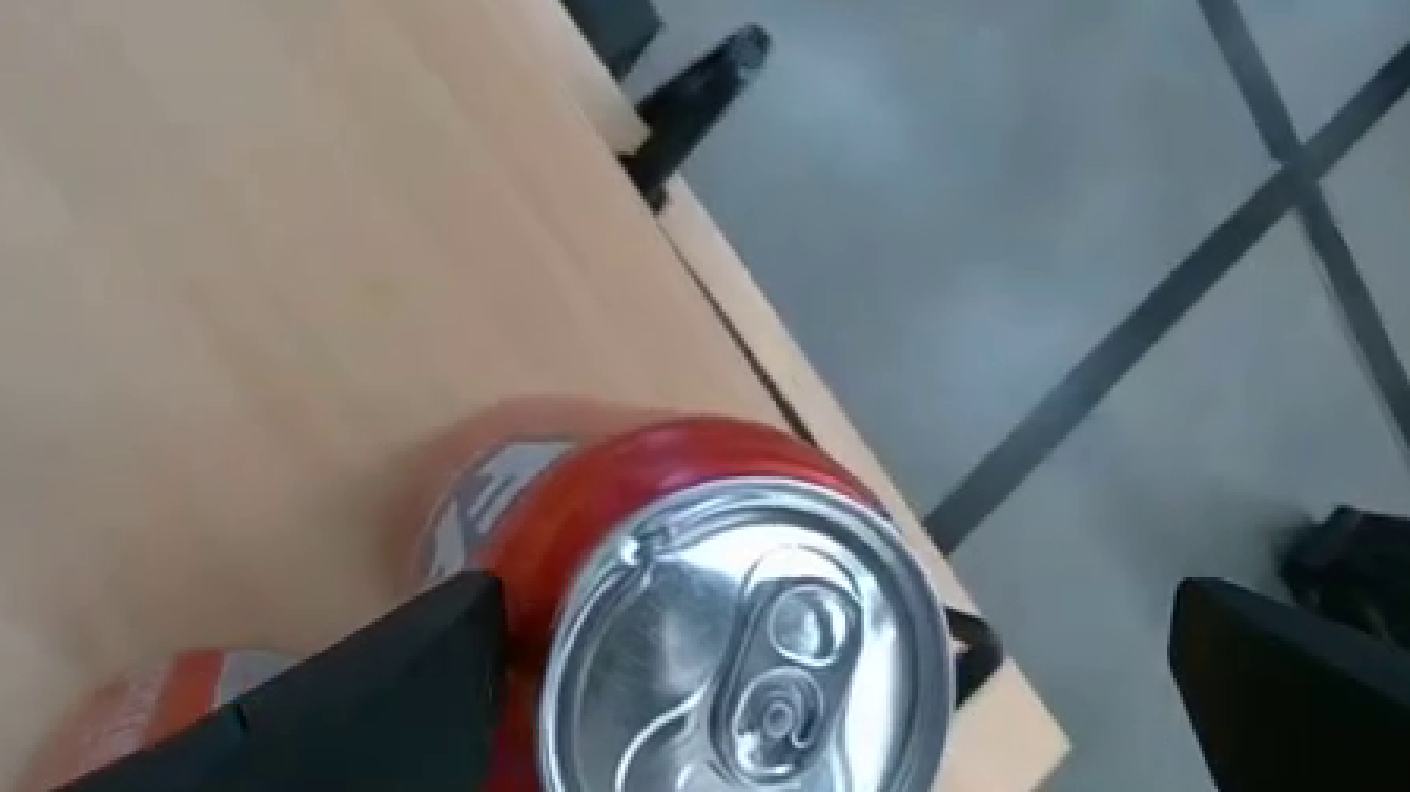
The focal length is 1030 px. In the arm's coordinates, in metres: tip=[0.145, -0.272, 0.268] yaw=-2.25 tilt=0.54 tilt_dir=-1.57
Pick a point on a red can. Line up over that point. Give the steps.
Red can: pixel (736, 695)
Spot straight below the gripper: (830, 598)
Offset right in the image ~ -0.012 m
Offset up in the image ~ -0.009 m
Image right, in the arm's axes = (cos(yaw), sin(yaw)) = (cos(-2.25), sin(-2.25)) = (-0.628, -0.778)
Image up, in the arm's axes = (-sin(yaw), cos(yaw)) = (0.778, -0.628)
Move = offset right * image right + offset up * image up = -0.012 * (-0.628, -0.778) + (-0.009) * (0.778, -0.628) = (0.001, 0.015) m
Target = tip + move = (0.145, -0.272) + (0.001, 0.015) = (0.146, -0.257) m
Length of the move = sqrt(0.001**2 + 0.015**2) = 0.015 m
Lined up before the move (within 0.02 m)? 0.015 < 0.02, so yes
